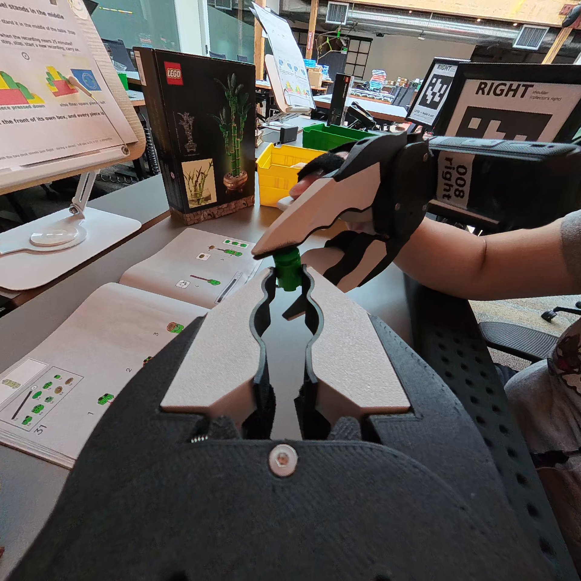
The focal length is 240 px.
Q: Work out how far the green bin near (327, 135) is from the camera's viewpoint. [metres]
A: It's about 0.830 m away.
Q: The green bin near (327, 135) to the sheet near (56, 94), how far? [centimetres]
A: Around 72.5 cm, point to point.
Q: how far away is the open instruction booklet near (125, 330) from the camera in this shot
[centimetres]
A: Roughly 29.5 cm from the viewpoint.
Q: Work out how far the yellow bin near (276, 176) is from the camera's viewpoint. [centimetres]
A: Estimated at 56.2 cm.
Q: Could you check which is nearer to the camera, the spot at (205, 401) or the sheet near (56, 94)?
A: The nearer one is the spot at (205, 401).
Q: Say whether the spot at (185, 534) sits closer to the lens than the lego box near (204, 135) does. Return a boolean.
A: true
